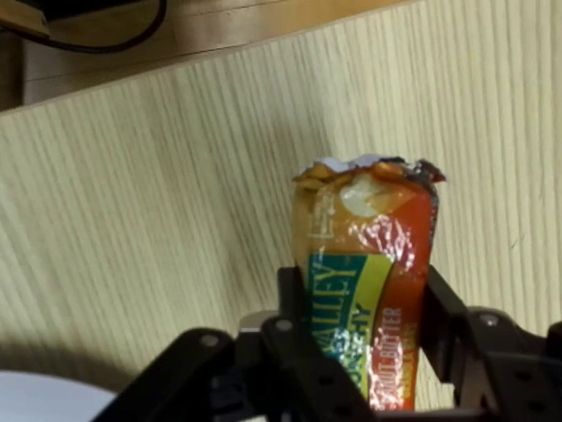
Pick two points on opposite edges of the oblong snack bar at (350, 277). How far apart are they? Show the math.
Physical size ≈ 3.6 cm
Opposite edges: (301, 271), (423, 288)
Size in the image = √((423 - 301)² + (288 - 271)²) = 123 px
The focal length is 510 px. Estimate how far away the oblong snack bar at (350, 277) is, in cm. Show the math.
Depth = focal length · physical size / size in the image = 510 · 3.6 / 123 = 14.9 cm
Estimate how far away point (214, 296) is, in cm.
23.5
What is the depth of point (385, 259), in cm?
14.5
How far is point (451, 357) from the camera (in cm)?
13.6
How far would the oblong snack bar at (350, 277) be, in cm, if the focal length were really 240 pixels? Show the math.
Depth = focal length · physical size / size in the image = 240 · 3.6 / 123 = 7.0 cm
